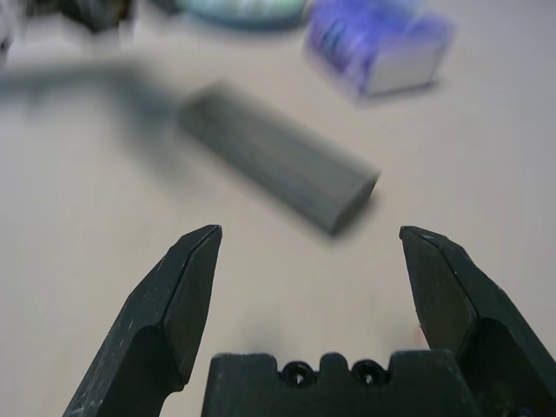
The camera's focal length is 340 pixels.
Could you estimate how far the case at pixel (278,156) is from the camera?
[a] 22.9 cm [b] 11.4 cm
Answer: a
Depth estimate for the spot at (218,74), please.
[a] 118.4 cm [b] 33.8 cm [c] 18.1 cm [d] 63.3 cm
Answer: b
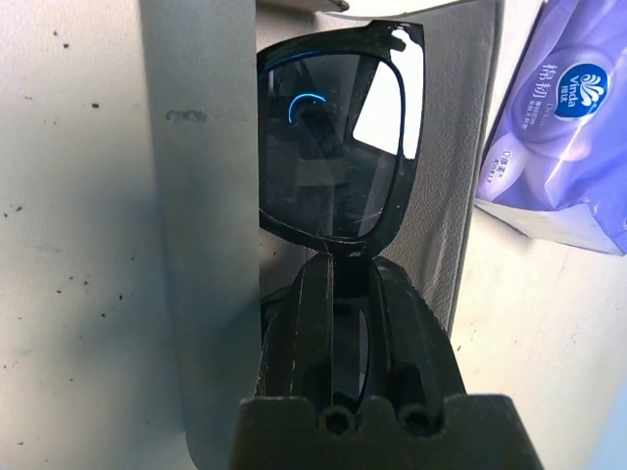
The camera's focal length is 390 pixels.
Could you estimate how far the black sunglasses at pixel (338,146) is from the camera?
[a] 11.1 cm [b] 6.5 cm
Answer: a
Depth estimate for the spot at (56,219), please.
[a] 9.9 cm [b] 20.8 cm
Answer: a
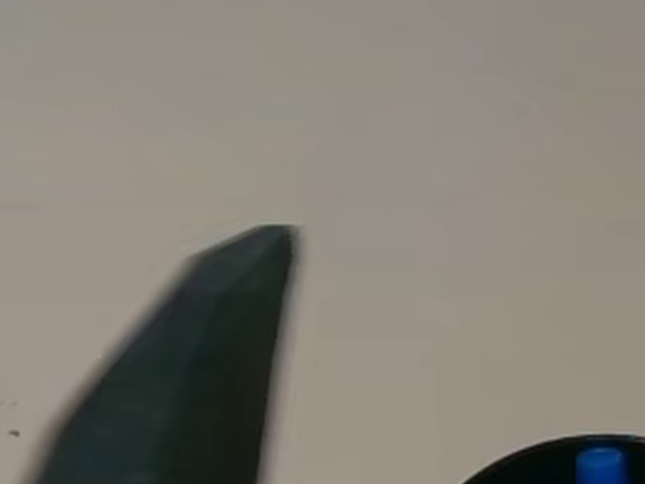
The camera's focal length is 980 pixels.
Could you estimate how far the spot at (527,344) is from the camera?
[a] 24.1 cm [b] 39.2 cm
Answer: b
Depth estimate for the spot at (139,374), please.
[a] 31.5 cm [b] 9.1 cm [c] 58.5 cm [d] 17.0 cm
Answer: b
